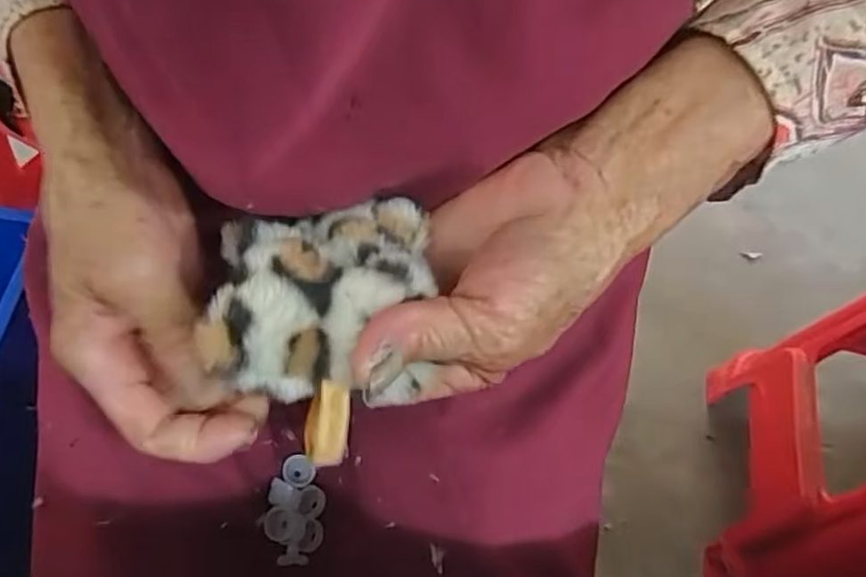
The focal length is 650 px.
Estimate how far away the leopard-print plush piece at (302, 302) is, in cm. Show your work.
Endpoints: (210, 296), (435, 294)
Physical size ≈ 8.1 cm
Size in the image = √((435 − 210)² + (296 − 294)²) = 225 px
Depth = focal length × physical size ÷ size in the image = 650 × 8.1 ÷ 225 = 23.4 cm
